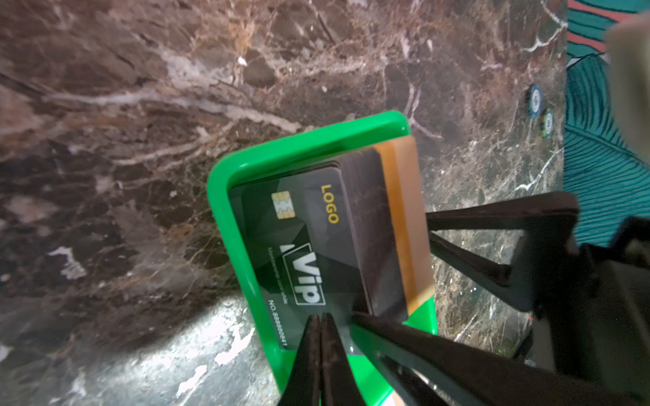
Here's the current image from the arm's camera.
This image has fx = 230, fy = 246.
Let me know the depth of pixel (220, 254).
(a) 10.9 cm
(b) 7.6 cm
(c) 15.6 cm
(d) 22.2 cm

a

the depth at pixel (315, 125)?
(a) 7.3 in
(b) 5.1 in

b

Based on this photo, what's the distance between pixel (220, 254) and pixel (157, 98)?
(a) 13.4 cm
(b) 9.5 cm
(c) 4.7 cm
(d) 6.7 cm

d

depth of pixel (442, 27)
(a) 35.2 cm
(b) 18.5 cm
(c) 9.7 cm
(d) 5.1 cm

b

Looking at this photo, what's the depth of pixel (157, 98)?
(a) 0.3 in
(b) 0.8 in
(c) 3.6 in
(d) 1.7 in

c

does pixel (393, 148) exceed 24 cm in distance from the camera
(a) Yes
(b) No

b

